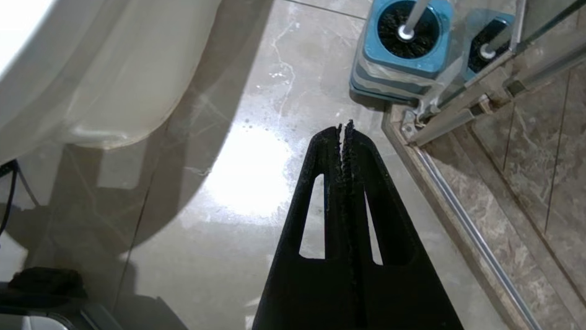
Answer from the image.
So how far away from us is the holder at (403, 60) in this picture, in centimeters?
48.7
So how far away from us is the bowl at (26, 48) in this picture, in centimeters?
24.6
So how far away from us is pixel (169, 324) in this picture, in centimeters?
60.3
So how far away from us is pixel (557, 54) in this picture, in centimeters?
26.7
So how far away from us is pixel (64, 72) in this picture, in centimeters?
30.6
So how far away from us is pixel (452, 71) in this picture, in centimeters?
46.3
